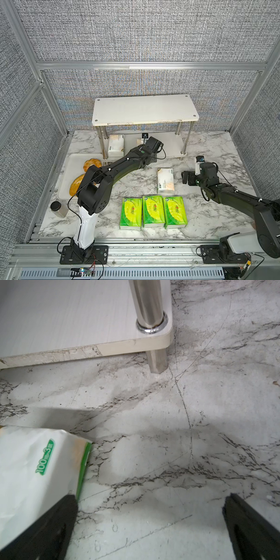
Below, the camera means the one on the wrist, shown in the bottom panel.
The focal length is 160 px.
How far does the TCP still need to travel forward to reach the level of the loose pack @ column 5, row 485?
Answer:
1.0 in
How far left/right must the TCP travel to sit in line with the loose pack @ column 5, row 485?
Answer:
left 4.7 in
